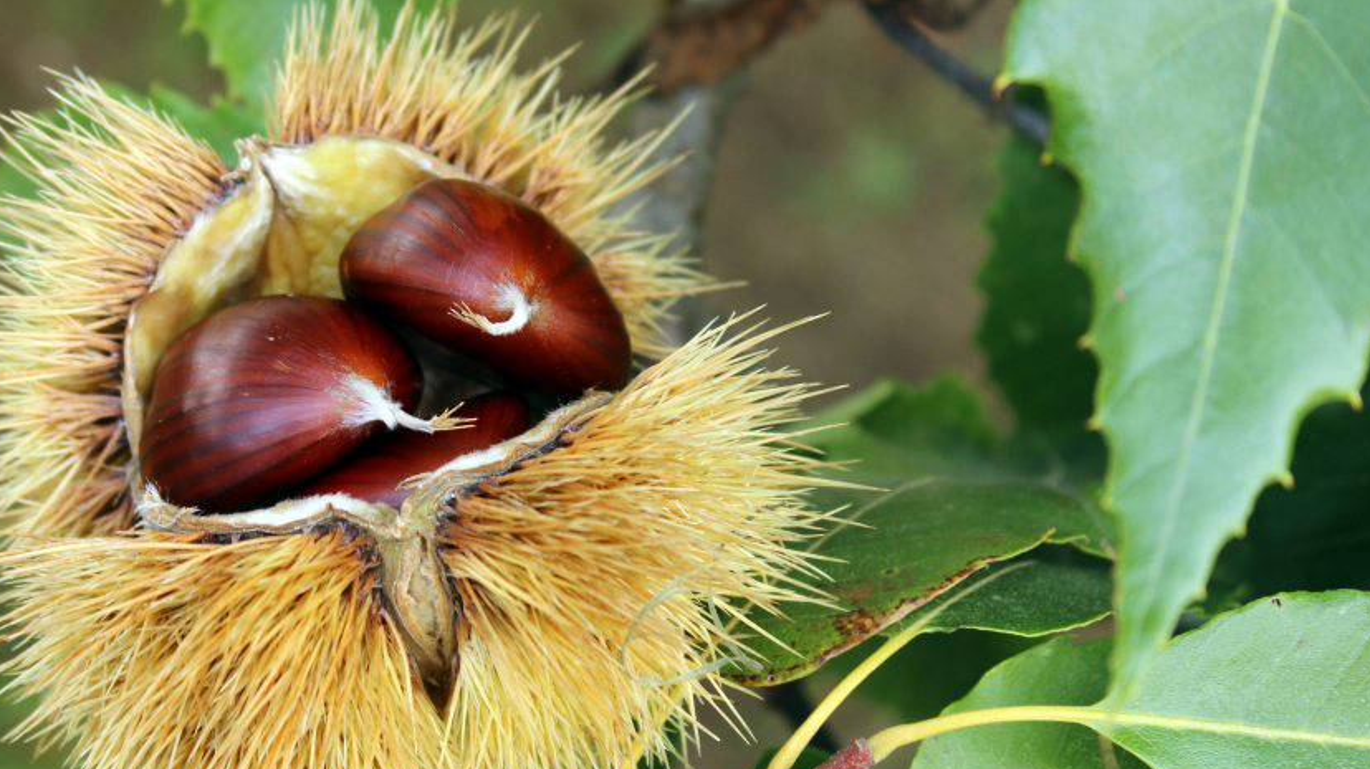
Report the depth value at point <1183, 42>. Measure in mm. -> 92 mm
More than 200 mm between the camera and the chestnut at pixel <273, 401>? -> no
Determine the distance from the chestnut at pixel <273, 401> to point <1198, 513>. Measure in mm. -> 77 mm
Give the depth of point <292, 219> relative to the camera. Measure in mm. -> 139 mm
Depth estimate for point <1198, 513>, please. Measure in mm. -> 84 mm
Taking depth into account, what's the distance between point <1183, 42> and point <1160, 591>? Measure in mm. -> 41 mm
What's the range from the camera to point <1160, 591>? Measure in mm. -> 83 mm
